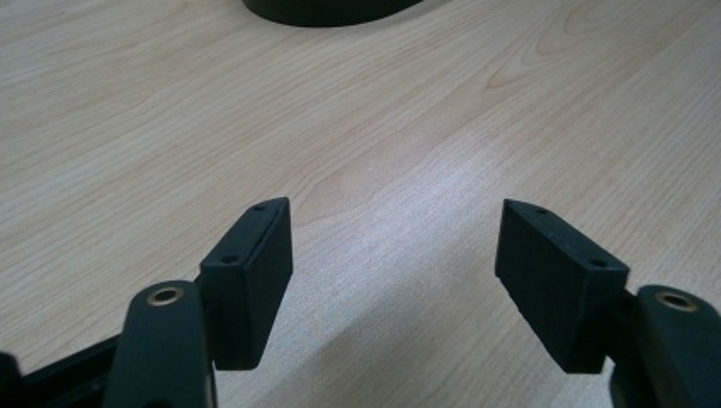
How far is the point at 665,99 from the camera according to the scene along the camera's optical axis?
0.182 m

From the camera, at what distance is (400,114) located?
186 millimetres

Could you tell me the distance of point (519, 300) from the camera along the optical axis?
0.295ft

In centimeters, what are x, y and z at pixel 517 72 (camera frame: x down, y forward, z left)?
(-7.2, 20.2, -8.8)

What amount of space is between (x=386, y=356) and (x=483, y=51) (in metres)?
0.182

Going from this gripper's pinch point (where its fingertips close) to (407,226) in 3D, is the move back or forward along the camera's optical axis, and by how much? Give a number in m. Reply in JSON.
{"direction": "forward", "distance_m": 0.033}

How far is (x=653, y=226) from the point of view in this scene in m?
0.139

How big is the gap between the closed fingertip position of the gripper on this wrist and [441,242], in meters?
0.036

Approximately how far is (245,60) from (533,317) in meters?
0.210

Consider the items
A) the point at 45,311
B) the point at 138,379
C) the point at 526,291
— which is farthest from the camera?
the point at 45,311

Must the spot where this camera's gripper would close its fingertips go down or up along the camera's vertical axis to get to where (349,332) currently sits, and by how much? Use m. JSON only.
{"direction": "down", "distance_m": 0.036}

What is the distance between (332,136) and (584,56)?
0.498 ft

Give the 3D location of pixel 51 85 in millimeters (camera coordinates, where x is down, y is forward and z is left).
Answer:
(-71, 219, 184)

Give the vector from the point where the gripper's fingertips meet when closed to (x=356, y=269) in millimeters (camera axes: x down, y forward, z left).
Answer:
(18, 24, 12)

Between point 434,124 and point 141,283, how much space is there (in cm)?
14.3

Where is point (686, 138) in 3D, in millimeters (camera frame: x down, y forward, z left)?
(-29, 166, -148)

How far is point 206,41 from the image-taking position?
0.240 m

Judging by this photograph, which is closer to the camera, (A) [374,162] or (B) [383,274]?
(B) [383,274]

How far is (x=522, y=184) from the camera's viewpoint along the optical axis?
0.509 ft

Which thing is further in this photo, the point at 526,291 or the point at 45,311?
the point at 45,311

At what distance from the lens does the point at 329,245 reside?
0.143 metres

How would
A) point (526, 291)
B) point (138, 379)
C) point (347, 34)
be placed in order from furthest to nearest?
point (347, 34), point (526, 291), point (138, 379)

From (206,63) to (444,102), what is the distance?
145 millimetres

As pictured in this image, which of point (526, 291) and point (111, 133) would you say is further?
point (111, 133)

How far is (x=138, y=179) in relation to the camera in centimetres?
16.9

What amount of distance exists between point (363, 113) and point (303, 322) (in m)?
0.109

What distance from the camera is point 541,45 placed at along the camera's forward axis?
0.216 metres
